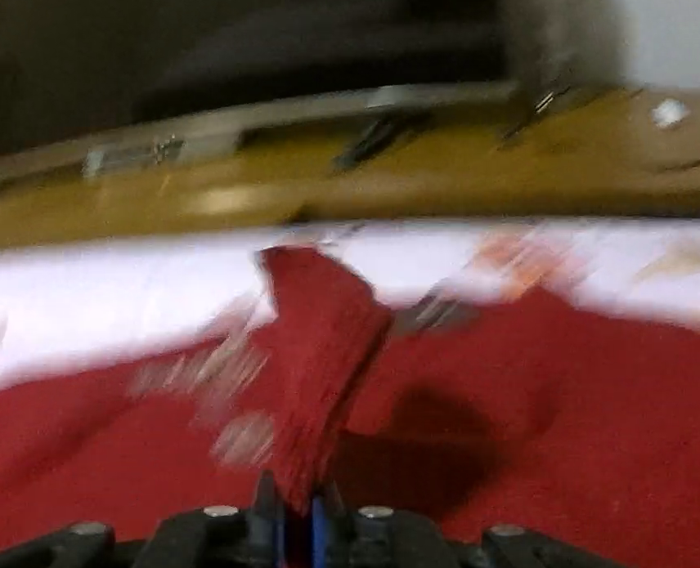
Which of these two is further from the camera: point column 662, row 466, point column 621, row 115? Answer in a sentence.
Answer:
Ranking point column 662, row 466 and point column 621, row 115 by depth, the farther comes out as point column 621, row 115.
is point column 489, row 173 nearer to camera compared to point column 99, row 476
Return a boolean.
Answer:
False
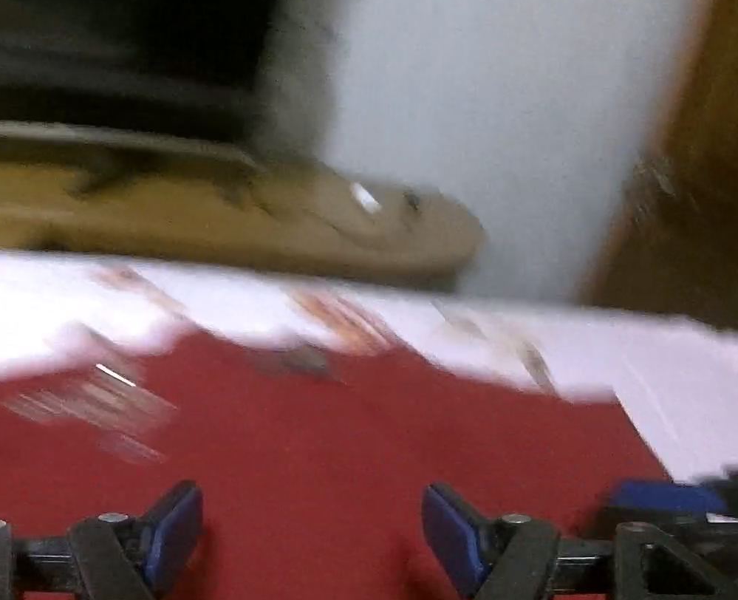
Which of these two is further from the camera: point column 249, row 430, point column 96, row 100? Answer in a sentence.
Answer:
Ranking point column 249, row 430 and point column 96, row 100 by depth, the farther comes out as point column 96, row 100.
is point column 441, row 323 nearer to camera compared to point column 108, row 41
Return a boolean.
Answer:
True
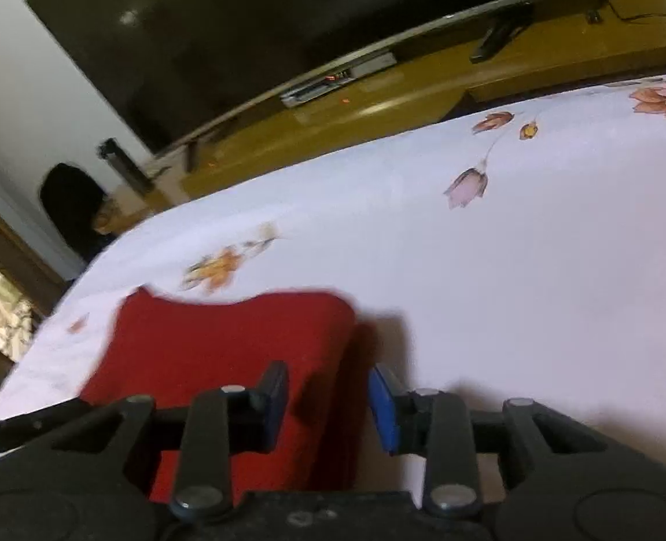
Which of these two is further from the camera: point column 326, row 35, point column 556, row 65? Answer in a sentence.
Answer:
Ranking point column 326, row 35 and point column 556, row 65 by depth, the farther comes out as point column 326, row 35.
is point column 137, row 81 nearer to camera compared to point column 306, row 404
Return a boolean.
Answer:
False
